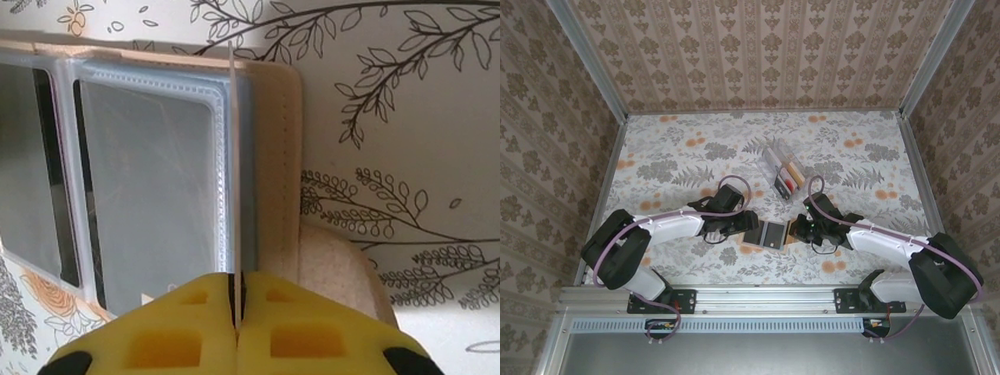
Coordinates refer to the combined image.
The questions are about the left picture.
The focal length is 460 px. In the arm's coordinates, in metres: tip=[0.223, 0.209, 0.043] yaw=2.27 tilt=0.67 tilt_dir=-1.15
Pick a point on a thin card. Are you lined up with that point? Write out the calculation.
Thin card: at (234, 169)
Where the gripper would land if lowered vertically: (306, 235)
Error right in the picture ≈ -0.015 m
Error up in the picture ≈ 0.018 m
Picture right, in the arm's axes = (cos(yaw), sin(yaw)) = (cos(2.27), sin(2.27)) = (-0.644, 0.765)
Picture up, in the arm's axes = (-sin(yaw), cos(yaw)) = (-0.765, -0.644)
Move = error right × picture right + error up × picture up = -0.015 × (-0.644, 0.765) + 0.018 × (-0.765, -0.644) = (-0.004, -0.023) m
Goal = tip + move = (0.223, 0.209) + (-0.004, -0.023) = (0.219, 0.186) m
Distance to move = √((-0.004)² + (-0.023)²) = 0.023 m
Lined up (within 0.02 m)? 0.023 ≥ 0.02, so no
